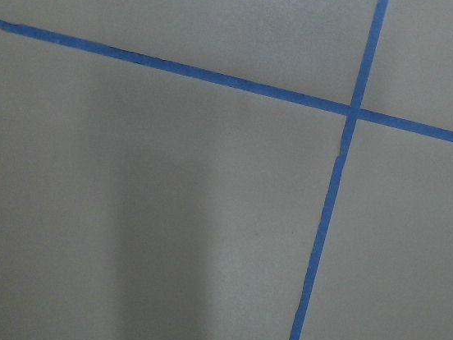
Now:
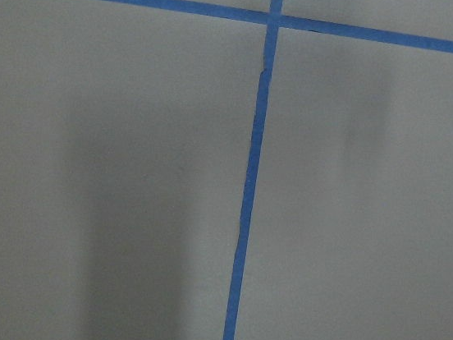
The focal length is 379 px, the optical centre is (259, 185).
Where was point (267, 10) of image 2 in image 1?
[349, 103]
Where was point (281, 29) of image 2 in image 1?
[358, 120]
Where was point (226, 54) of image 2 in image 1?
[308, 138]
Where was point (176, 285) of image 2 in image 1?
[240, 334]
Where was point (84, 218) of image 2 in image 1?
[165, 268]
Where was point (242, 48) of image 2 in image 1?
[323, 134]
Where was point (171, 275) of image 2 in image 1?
[236, 325]
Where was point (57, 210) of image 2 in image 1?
[143, 259]
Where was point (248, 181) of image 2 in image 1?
[314, 249]
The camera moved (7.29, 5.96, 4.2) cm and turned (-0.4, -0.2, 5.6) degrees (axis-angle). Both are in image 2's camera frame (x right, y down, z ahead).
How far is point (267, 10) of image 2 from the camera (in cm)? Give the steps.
Match in image 1: (349, 103)
Lens distortion: small
Corrected for the turn = (349, 103) rotated by (0.4, 0.2, -5.6) degrees = (342, 92)
Disparity in y = 92 - 10 = 82 px
Pixels from centre = 92 - 185 = -93 px
Depth = (focal length * move down - pixels from centre * move ahead) / disparity = (379 * 5.96 - (-93) * 4.2) / 82 = (2258.84 - (-390.6)) / 82 = 2649.44 / 82 = 32.3 cm
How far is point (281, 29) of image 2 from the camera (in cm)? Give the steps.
Match in image 1: (358, 120)
Lens distortion: small
Corrected for the turn = (358, 120) rotated by (0.4, 0.2, -5.6) degrees = (353, 108)
Disparity in y = 108 - 29 = 79 px
Pixels from centre = 108 - 185 = -77 px
Depth = (focal length * move down - pixels from centre * move ahead) / disparity = (379 * 5.96 - (-77) * 4.2) / 79 = (2258.84 - (-323.4)) / 79 = 2582.24 / 79 = 32.7 cm
